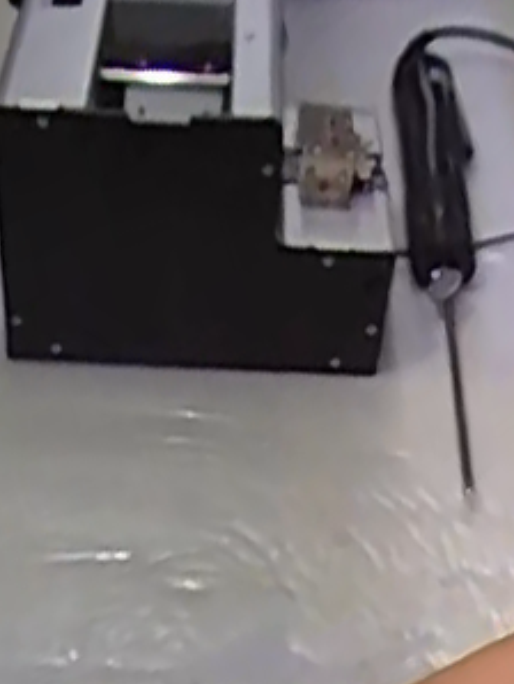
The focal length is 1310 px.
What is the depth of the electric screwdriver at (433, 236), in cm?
70.9
